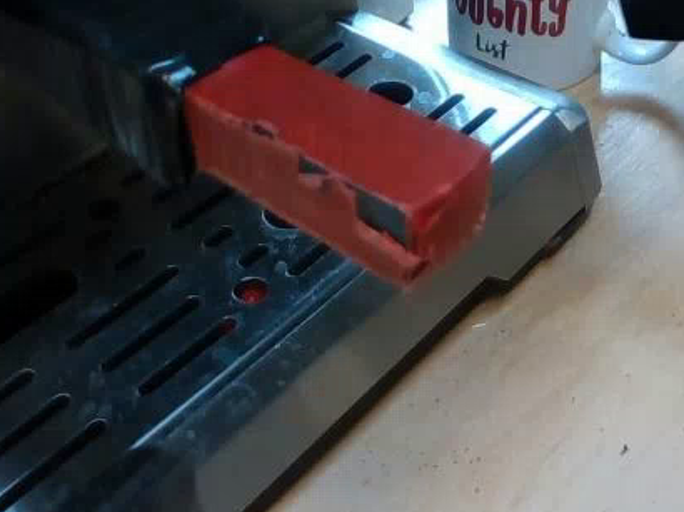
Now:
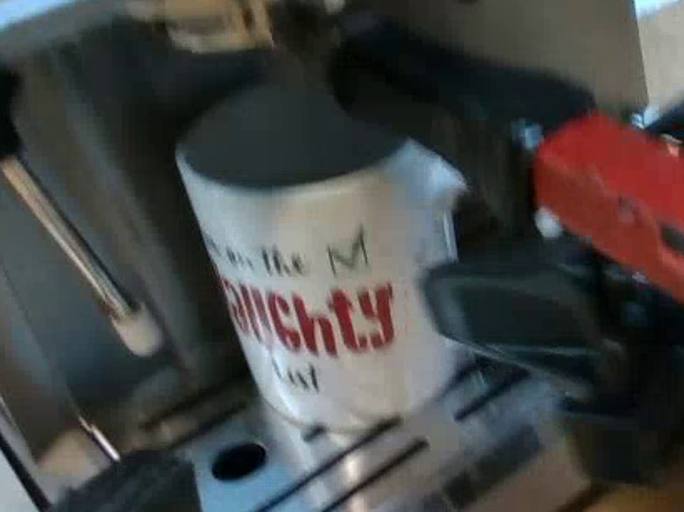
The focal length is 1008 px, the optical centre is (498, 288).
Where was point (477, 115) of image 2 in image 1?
[101, 40]
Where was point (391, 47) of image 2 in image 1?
out of view
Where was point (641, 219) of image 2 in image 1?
[329, 183]
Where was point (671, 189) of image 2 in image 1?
[366, 141]
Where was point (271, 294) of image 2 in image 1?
out of view
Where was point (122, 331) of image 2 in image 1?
out of view
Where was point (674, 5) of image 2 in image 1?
out of view
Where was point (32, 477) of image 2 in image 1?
out of view
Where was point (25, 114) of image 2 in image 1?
out of view
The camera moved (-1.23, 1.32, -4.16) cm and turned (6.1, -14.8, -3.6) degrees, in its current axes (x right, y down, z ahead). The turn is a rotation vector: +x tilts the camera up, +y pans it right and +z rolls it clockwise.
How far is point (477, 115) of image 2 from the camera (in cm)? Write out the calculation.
In image 1: (101, 40)
Lens distortion: small
Corrected for the turn = (101, 40) rotated by (-6.1, 14.8, 3.6) degrees = (396, 149)
Parallax in x = 396 - 477 = -81 px
Pixels from centre = 396 - 498 = -102 px
Depth = (focal length * move right - pixels from centre * move ahead) / parallax = (1008 * (-1.23) - (-102) * (-4.16)) / (-81) = (-1239.84 - 424.32) / (-81) = -1664.16 / (-81) = 20.5 cm
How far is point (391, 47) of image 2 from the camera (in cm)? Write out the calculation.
In image 1: out of view, so can't triangulate
Depth by eye: about 24.2 cm
